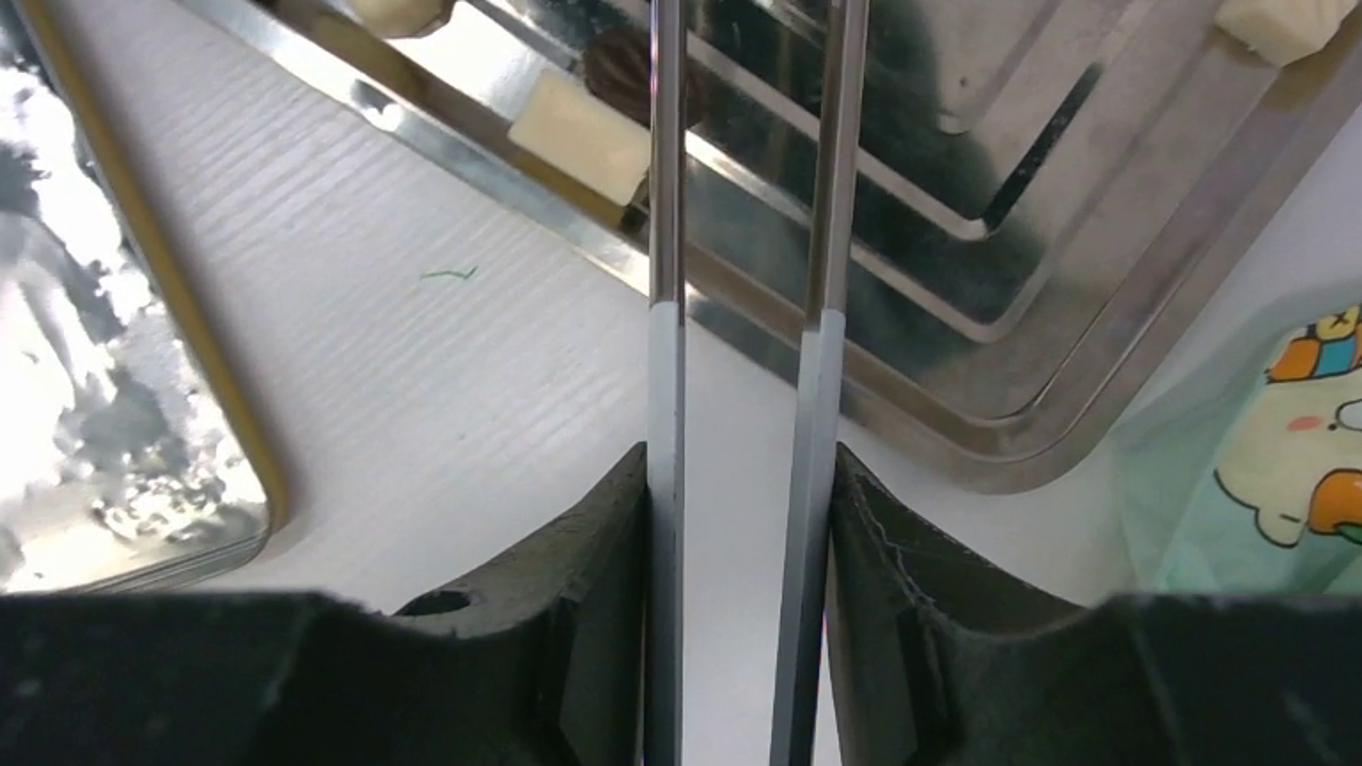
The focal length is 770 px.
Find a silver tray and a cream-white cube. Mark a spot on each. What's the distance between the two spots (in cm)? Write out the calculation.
Silver tray: pixel (1093, 146), depth ≈ 22.3 cm
Cream-white cube: pixel (582, 137), depth ≈ 20.3 cm
Gap in the image plane ≈ 14.5 cm
Depth gap = 22.3 - 20.3 = 2.0 cm
Straight-line distance = √(gap in the image plane² + depth gap²) = √(14.5² + 2.0²) = 14.6 cm
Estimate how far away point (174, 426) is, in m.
0.23
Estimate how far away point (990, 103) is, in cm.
21.9
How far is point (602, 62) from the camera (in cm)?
20.1
